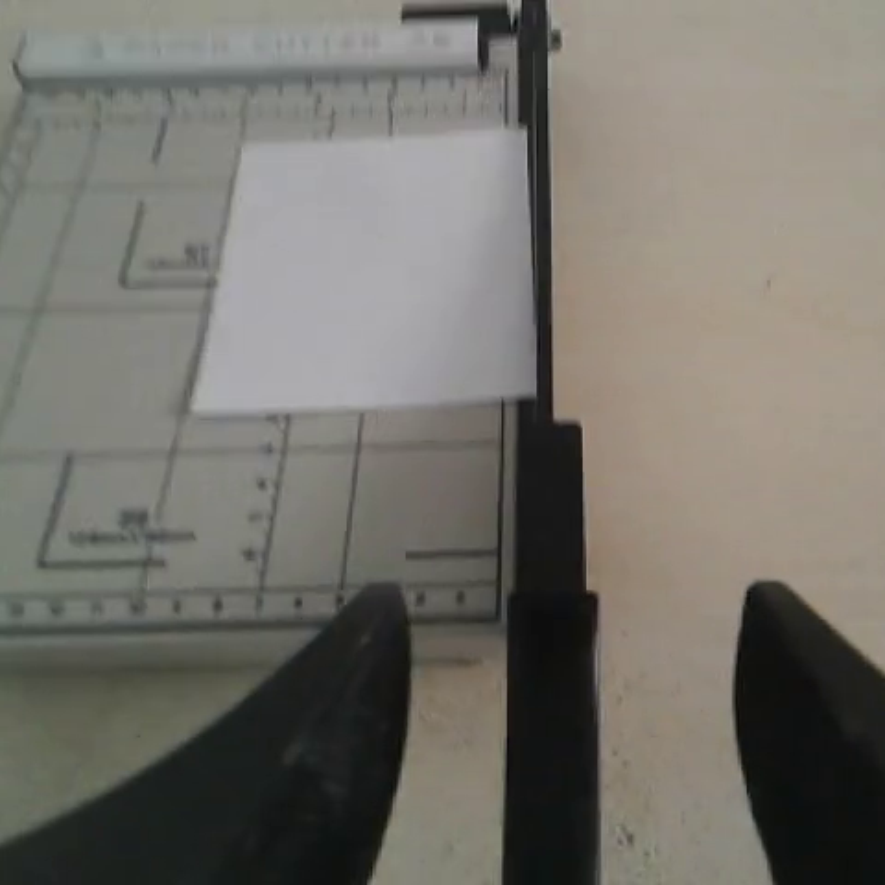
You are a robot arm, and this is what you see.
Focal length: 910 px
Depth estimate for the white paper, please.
0.280 meters
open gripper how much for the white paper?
0.095 meters
